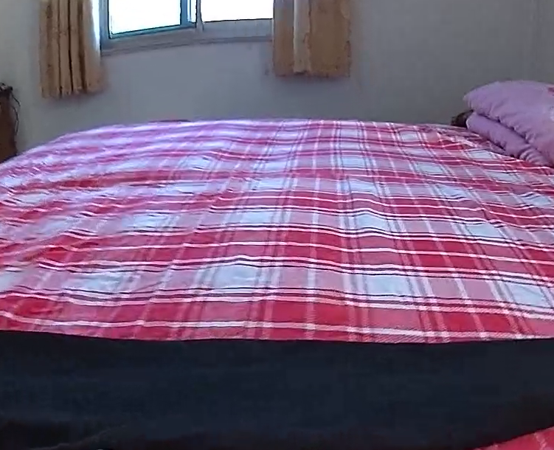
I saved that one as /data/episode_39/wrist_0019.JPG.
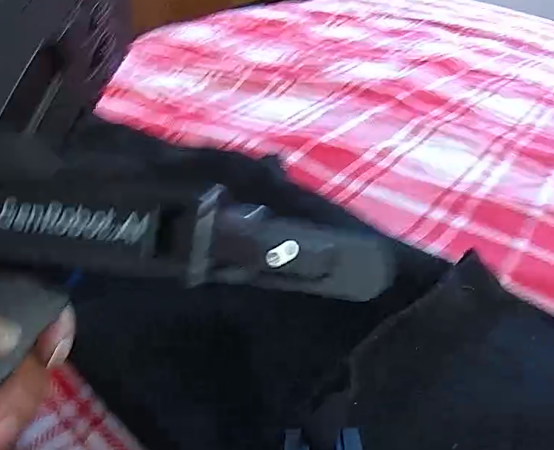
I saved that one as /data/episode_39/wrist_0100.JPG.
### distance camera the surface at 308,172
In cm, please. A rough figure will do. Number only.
31

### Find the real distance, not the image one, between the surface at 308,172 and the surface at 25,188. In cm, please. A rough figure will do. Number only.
24

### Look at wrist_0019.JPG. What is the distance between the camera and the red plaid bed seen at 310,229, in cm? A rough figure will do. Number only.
60

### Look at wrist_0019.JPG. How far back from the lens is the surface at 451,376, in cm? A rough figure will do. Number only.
32

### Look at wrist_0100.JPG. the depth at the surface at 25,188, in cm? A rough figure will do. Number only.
8

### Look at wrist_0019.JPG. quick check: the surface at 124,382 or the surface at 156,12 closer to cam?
surface at 124,382

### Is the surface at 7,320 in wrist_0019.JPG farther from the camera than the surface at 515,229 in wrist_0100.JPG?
Yes.

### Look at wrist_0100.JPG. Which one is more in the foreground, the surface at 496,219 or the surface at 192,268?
surface at 192,268

